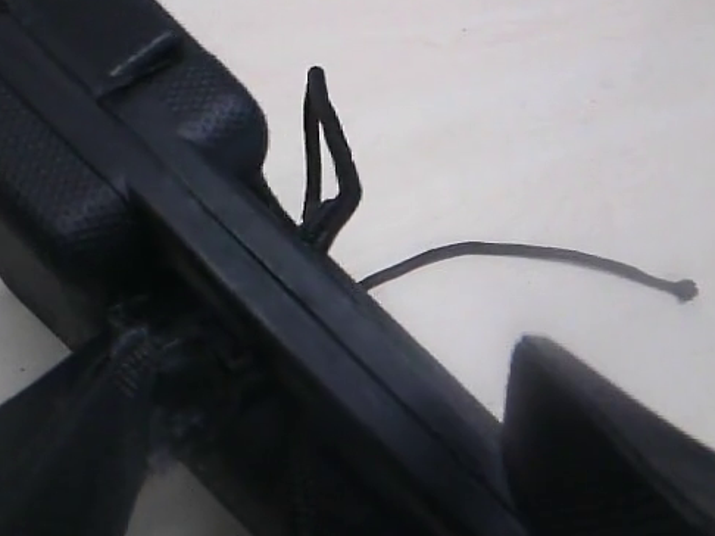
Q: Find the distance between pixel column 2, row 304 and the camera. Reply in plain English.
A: Looks like 32.5 centimetres.
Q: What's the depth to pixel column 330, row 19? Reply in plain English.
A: The depth is 46.8 centimetres.
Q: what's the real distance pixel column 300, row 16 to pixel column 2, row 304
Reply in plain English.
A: I'd say 25.5 centimetres.
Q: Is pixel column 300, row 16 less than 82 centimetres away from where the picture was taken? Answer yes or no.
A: yes
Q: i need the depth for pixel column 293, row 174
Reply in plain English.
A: Somewhere near 41.0 centimetres.
